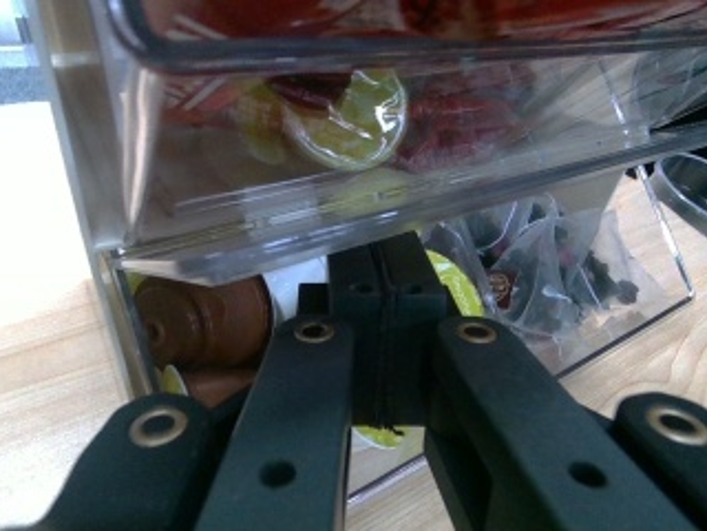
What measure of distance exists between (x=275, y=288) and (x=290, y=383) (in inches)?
4.50

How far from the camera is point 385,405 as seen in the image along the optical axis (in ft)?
0.30

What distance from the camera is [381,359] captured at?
0.09 metres

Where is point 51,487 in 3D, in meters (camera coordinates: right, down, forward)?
(-0.124, 0.091, 0.191)

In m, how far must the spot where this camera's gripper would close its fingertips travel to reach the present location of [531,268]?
0.14

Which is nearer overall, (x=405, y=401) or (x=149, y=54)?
(x=149, y=54)

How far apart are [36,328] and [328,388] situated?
225 millimetres

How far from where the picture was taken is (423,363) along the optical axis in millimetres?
89

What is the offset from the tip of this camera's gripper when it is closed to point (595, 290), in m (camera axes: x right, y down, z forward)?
(0.121, 0.011, 0.143)

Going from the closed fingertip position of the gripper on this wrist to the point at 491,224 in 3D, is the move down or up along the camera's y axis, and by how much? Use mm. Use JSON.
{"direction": "up", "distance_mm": 23}

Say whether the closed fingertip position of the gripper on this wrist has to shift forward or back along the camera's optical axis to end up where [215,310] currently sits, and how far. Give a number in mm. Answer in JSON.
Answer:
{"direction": "forward", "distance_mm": 51}

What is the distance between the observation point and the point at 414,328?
0.291 ft

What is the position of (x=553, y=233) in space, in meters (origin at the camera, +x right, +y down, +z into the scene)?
(0.106, -0.017, 0.258)

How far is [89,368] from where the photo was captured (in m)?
0.22

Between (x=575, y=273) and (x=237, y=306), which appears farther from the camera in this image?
(x=575, y=273)

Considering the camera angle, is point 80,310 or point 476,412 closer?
point 476,412

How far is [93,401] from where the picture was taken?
21.6cm

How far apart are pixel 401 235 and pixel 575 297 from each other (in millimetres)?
166

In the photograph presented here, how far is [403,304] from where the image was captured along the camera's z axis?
8.8 centimetres

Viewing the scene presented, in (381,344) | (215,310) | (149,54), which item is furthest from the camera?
(215,310)

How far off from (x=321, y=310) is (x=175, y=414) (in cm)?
4.2

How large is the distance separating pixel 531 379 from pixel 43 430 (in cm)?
21.7

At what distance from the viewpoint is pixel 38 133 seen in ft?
1.02

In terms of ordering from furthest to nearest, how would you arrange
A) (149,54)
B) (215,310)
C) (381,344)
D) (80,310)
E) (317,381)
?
(80,310) → (215,310) → (381,344) → (317,381) → (149,54)

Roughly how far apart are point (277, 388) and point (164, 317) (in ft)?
0.34

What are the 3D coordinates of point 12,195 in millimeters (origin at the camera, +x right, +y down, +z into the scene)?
(-202, -41, 274)

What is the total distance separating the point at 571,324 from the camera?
0.723 ft
